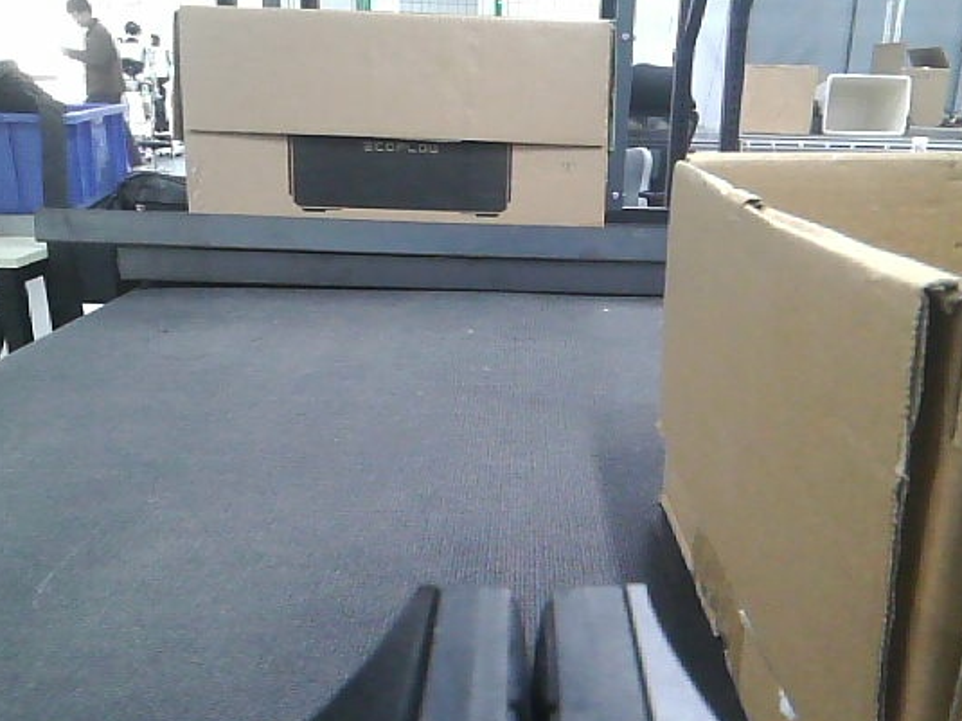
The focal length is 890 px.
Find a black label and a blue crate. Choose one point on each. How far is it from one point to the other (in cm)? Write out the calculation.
Black label: at (401, 178), depth ≈ 100.5 cm
Blue crate: at (0, 160), depth ≈ 149.6 cm
Gap across the image ≈ 74.5 cm
Depth gap = 149.6 − 100.5 = 49.1 cm
Total distance = √(gap across the image² + depth gap²) = √(74.5² + 49.1²) = 89.2 cm
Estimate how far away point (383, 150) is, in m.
0.996
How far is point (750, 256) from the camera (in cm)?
30.8
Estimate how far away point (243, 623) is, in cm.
40.7
